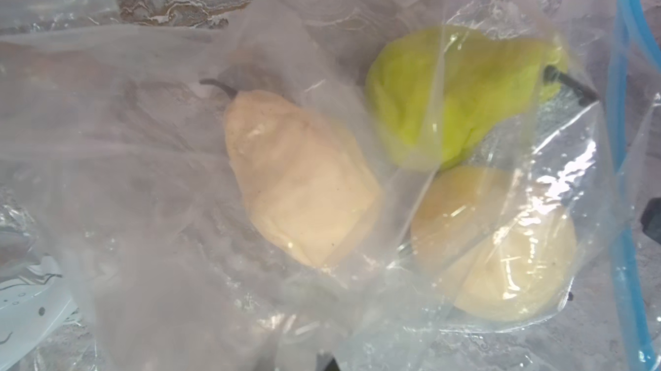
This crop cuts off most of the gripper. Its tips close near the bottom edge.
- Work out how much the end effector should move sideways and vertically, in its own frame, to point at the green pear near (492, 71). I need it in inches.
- Right 3.5 inches, up 2.4 inches
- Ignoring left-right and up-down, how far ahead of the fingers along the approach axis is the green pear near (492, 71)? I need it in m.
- 0.095 meters
